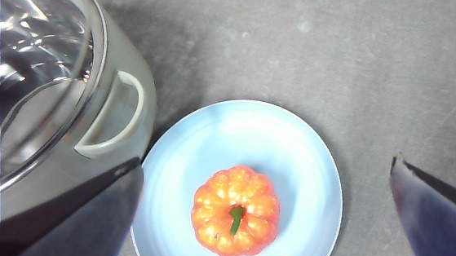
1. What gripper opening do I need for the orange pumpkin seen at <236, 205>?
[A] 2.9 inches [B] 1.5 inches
A
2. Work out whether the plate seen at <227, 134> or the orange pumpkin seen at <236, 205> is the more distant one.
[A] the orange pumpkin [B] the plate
B
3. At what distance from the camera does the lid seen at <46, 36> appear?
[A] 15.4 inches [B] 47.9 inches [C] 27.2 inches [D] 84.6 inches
A
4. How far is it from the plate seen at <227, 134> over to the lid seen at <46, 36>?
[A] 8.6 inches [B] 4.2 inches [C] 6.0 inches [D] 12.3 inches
A
